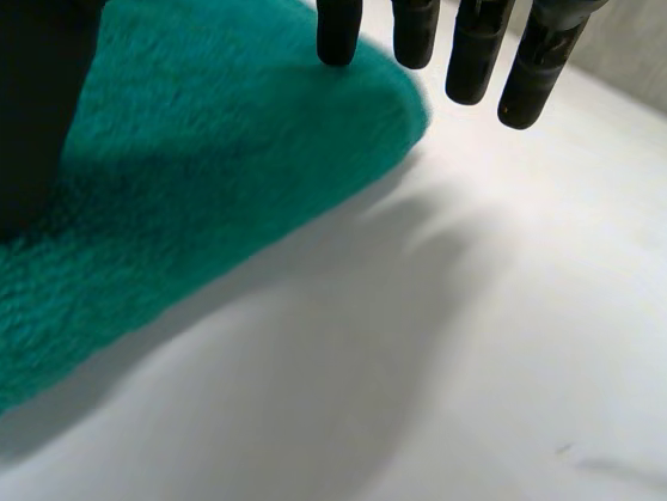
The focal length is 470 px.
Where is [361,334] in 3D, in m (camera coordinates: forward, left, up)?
(0.149, -0.009, -0.026)

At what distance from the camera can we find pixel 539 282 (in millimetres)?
201

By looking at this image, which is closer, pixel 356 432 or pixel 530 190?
pixel 356 432

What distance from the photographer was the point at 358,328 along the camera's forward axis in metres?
0.150

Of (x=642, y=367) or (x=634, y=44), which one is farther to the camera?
(x=634, y=44)

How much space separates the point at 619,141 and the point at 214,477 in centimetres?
41.1

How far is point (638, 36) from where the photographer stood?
1.687 feet

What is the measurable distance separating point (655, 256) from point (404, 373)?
0.616 ft

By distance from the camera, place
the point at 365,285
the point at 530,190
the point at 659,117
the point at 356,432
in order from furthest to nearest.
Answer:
the point at 659,117 → the point at 530,190 → the point at 365,285 → the point at 356,432

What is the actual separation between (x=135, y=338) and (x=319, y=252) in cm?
7.0

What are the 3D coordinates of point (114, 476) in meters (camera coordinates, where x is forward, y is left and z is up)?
(0.099, 0.046, -0.047)

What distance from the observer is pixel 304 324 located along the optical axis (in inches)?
5.69

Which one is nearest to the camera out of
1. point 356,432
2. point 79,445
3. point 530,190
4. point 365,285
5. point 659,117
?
point 79,445

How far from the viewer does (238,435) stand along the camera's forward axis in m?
0.114

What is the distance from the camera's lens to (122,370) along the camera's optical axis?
0.383ft

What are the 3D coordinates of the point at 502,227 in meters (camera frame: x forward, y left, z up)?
(0.223, -0.079, 0.011)

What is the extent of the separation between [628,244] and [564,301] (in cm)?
8.6

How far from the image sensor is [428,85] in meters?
0.329

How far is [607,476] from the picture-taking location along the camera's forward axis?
141 mm

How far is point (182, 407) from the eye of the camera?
114mm

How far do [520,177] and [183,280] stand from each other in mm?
207

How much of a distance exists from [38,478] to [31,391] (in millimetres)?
20

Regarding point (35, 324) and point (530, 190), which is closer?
point (35, 324)
